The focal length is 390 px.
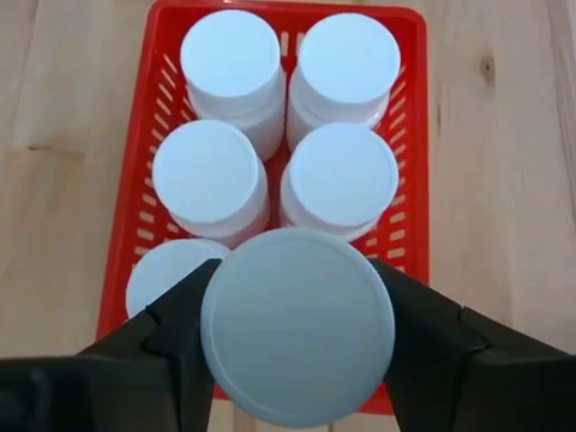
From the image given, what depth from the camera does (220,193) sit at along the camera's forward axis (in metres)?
0.13

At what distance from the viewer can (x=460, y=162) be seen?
20.8cm

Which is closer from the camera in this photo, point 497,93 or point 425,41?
point 425,41

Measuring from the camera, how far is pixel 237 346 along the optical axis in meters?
0.07

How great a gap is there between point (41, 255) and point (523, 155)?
0.26 metres

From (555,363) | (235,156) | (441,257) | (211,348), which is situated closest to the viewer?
(555,363)

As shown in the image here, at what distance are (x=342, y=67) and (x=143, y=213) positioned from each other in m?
0.09

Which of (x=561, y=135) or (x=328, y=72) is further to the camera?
(x=561, y=135)

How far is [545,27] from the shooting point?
0.23 metres

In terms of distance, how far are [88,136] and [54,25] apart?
7.5 centimetres

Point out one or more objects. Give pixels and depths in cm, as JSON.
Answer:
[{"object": "basket", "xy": [413, 168], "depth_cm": 14.9}]

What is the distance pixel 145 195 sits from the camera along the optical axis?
149 mm

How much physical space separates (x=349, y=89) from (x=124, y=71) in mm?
143

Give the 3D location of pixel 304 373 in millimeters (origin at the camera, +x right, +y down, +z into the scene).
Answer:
(3, 29, 73)

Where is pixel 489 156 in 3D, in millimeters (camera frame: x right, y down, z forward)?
(104, -31, 209)

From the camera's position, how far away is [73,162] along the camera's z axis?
0.20 metres

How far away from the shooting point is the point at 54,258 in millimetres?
192

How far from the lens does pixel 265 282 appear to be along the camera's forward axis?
0.07m
